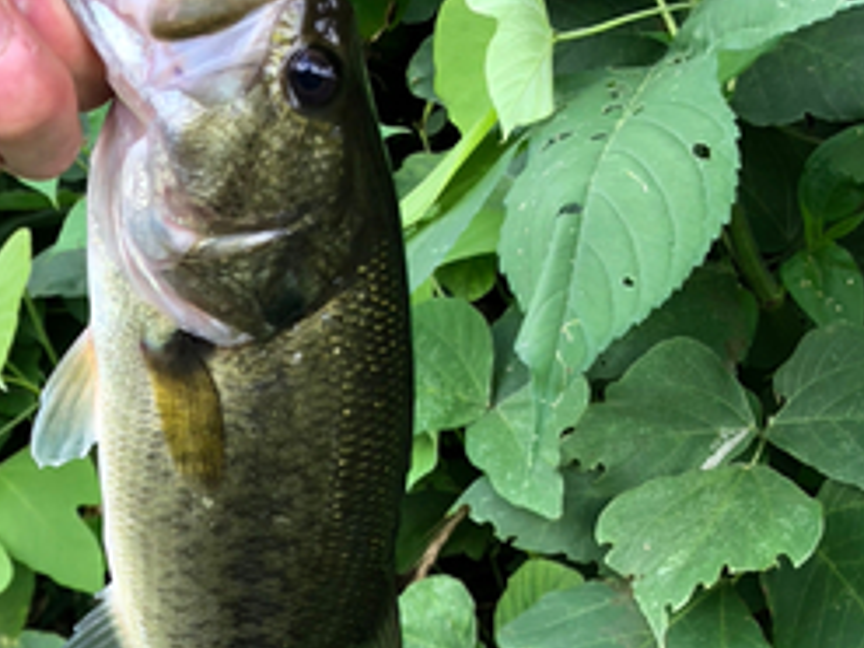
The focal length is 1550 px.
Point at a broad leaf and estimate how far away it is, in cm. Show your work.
Position in the image: (617, 208)
Edges: (533, 373), (697, 57)
Apparent span = sqrt((697 - 533)**2 + (373 - 57)**2) = 356 px
Actual span ~ 8.8 cm
Depth = focal length * actual span / apparent span = 1550 * 8.8 / 356 = 38.3 cm
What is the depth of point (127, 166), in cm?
38.2
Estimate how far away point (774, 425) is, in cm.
46.8
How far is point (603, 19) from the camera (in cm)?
53.6
